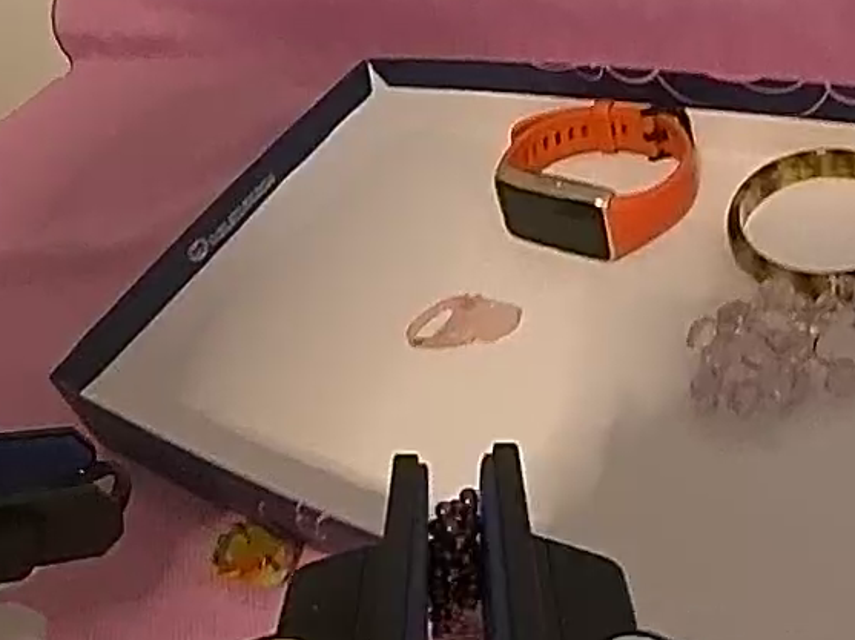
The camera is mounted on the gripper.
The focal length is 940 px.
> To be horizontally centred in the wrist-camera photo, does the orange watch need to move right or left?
Left.
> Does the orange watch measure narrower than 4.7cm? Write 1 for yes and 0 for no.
0
